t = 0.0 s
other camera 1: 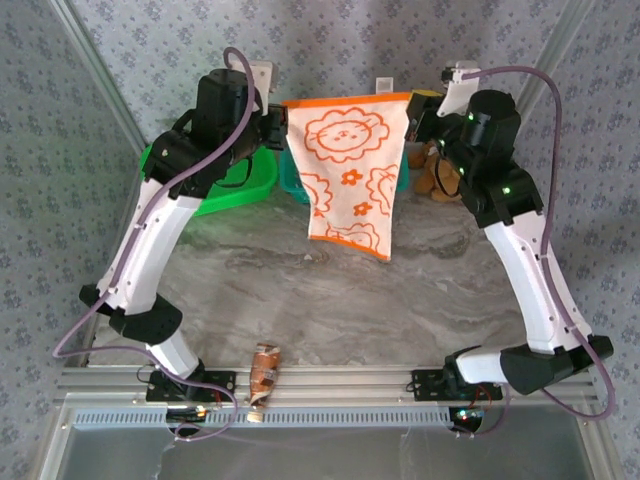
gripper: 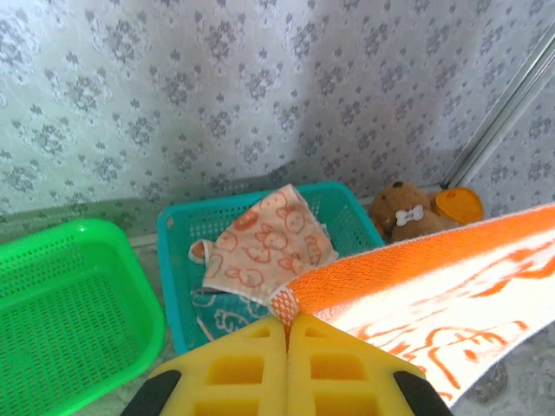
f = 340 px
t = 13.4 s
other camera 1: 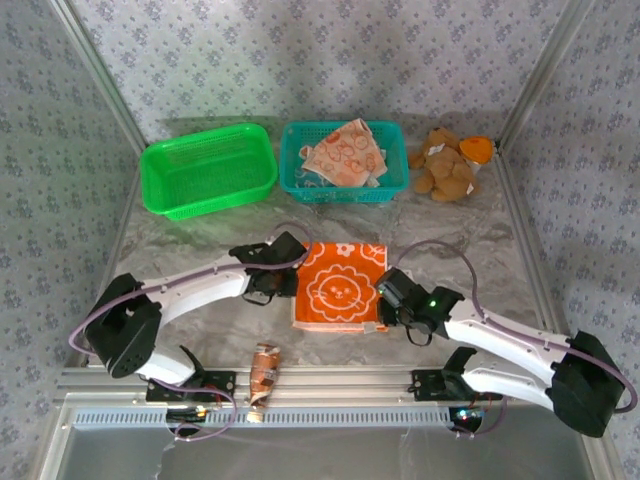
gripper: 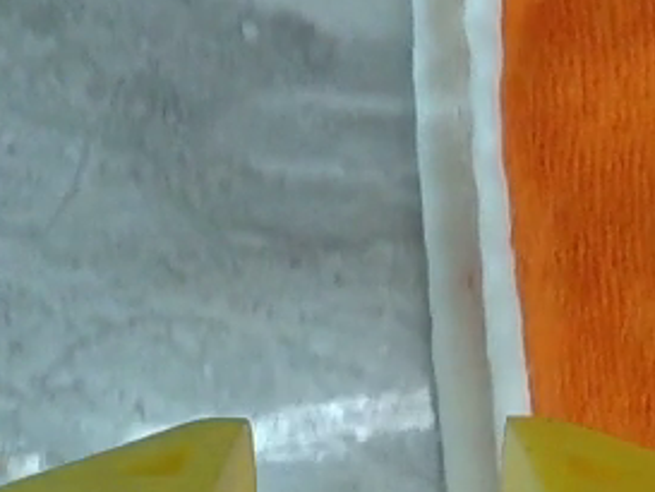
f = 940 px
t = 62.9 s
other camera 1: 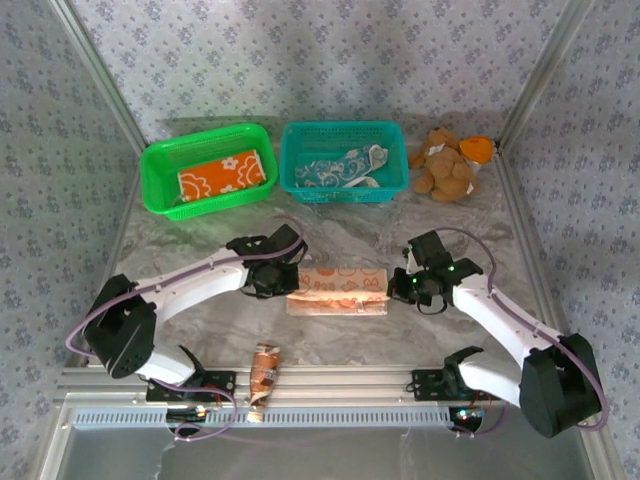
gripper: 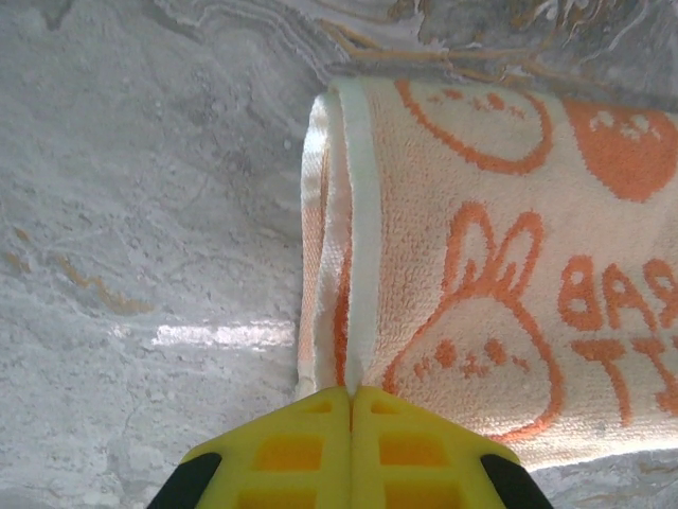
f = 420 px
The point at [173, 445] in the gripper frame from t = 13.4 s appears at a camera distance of 9 cm.
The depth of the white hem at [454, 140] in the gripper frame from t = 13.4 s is 14 cm.
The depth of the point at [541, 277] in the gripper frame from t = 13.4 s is 14 cm.
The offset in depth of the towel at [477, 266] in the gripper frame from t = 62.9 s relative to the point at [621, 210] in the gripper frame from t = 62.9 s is -2 cm.
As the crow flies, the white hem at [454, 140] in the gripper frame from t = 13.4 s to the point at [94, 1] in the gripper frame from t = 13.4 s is 5 cm.
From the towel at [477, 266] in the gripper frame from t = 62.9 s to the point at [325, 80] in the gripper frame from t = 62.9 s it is 8 cm.
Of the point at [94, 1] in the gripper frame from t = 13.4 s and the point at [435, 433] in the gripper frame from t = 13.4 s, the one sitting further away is the point at [435, 433] in the gripper frame from t = 13.4 s.
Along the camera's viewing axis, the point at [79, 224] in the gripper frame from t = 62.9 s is 13 cm out.
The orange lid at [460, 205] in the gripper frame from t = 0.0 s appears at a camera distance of 67 cm.
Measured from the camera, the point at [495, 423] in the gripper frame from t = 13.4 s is 15 cm away.
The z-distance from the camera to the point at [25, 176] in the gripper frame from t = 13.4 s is 14 cm.
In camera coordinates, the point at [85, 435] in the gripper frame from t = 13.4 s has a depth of 15 cm.
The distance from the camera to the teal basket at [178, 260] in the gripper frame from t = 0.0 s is 55 cm.
